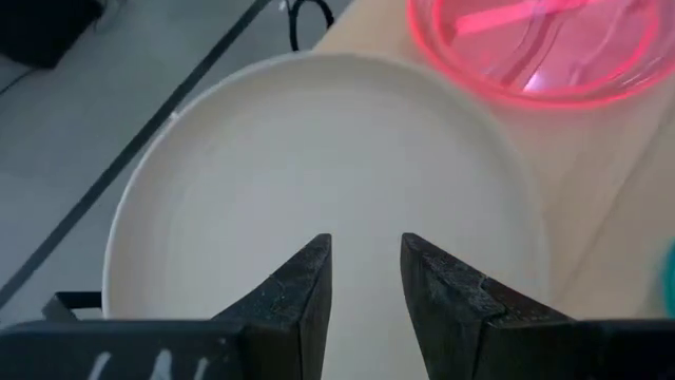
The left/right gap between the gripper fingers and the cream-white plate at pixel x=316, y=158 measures 0.9 inches to the left.
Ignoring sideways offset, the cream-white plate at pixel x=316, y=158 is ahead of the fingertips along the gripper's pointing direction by 3.9 inches.
